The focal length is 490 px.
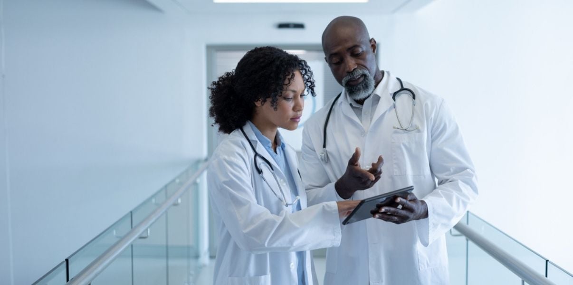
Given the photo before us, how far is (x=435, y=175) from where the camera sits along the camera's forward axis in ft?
6.30

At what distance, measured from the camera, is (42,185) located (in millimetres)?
2930

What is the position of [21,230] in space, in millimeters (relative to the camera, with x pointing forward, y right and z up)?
(2705, -1470, -489)

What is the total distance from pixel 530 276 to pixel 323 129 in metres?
0.92

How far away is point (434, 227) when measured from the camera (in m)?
1.73

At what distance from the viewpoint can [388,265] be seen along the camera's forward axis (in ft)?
6.07

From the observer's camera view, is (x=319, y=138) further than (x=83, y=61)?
No

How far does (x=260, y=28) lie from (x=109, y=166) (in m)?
2.20

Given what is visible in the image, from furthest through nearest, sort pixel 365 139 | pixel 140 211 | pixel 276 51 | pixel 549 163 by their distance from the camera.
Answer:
pixel 549 163 > pixel 140 211 > pixel 365 139 > pixel 276 51

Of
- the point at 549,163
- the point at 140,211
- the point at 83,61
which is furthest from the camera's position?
the point at 549,163

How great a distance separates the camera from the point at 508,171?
4.90 meters

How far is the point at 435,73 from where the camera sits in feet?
16.2

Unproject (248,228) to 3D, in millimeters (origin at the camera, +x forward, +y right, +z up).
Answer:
(1421, -110, -250)

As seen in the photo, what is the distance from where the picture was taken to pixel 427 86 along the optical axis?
195 inches

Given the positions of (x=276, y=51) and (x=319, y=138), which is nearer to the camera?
(x=276, y=51)

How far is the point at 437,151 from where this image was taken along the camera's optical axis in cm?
186

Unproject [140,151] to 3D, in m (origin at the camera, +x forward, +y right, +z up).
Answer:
(4.41, -1.32, -0.08)

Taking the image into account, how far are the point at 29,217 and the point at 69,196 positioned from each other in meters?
0.46

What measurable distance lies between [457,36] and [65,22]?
11.8ft

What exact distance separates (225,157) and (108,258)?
0.60 m

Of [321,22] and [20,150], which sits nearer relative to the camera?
[20,150]

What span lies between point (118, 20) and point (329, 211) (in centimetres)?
316

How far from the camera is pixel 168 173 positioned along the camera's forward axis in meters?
4.94
